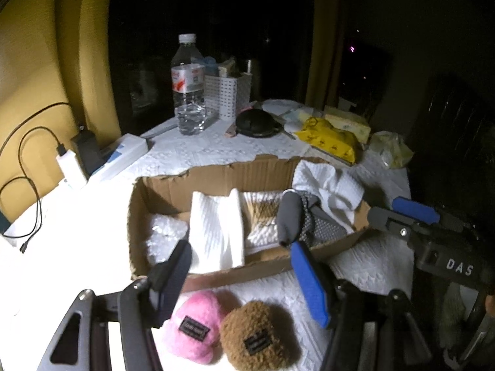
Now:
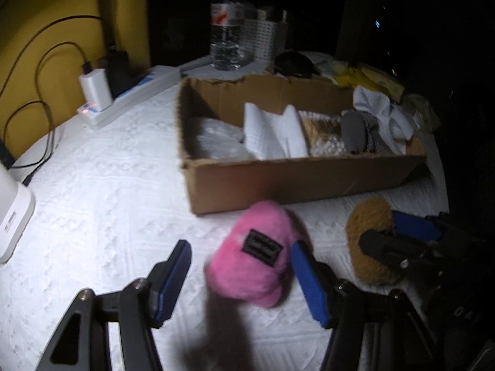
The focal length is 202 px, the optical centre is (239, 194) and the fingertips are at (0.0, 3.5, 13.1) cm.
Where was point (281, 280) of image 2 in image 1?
[212, 348]
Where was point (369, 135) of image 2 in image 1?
[307, 215]
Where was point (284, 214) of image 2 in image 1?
[215, 303]
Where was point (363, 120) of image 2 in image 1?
[301, 202]
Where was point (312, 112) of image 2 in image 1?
[256, 192]
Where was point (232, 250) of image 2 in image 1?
[173, 328]
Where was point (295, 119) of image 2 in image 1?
[237, 205]
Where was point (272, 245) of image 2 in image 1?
[201, 327]
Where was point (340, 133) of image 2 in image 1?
[276, 219]
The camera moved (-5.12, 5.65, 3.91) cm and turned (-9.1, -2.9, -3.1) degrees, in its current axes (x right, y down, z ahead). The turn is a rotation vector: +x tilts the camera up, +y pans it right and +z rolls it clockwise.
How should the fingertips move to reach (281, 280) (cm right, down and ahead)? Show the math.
Match in image 1: (212, 348)
Lens distortion: too large to triangulate
Estimated depth ≈ 12.4 cm
Right of the camera ≈ 2.8 cm
Down from the camera ≈ 5.8 cm
From the fingertips = (right, down, depth) − fingertips = (2.8, 5.8, 12.4) − (0.0, 3.5, 13.1) = (2.8, 2.3, -0.7) cm
Between the fingers? no
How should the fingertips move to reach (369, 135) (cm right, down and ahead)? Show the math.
Match in image 1: (307, 215)
Lens distortion: too large to triangulate
Estimated depth ≈ 17.3 cm
Right of the camera ≈ 13.7 cm
Down from the camera ≈ -6.1 cm
From the fingertips = (right, down, depth) − fingertips = (13.7, -6.1, 17.3) − (0.0, 3.5, 13.1) = (13.7, -9.6, 4.2) cm
Between the fingers? no
